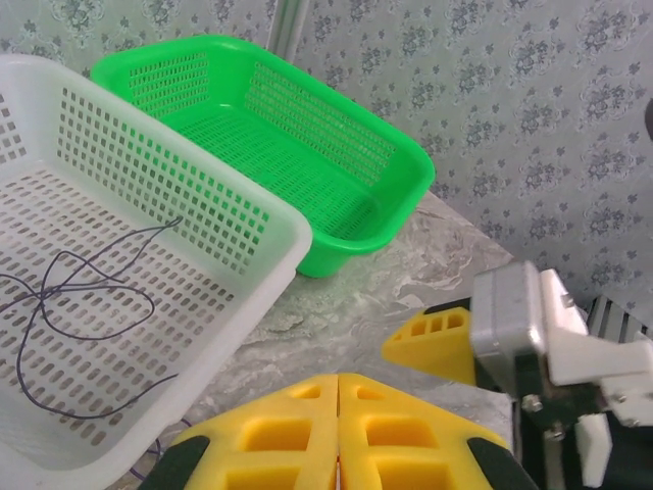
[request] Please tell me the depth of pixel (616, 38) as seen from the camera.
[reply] 49.8 centimeters from the camera.
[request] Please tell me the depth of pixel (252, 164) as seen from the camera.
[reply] 54.9 centimeters from the camera.
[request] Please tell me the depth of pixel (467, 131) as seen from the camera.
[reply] 65.8 centimeters from the camera.
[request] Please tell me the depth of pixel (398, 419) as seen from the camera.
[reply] 7.0 centimeters from the camera.
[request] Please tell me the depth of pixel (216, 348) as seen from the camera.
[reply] 25.6 centimeters from the camera.
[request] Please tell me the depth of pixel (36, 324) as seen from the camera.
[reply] 32.2 centimeters from the camera.
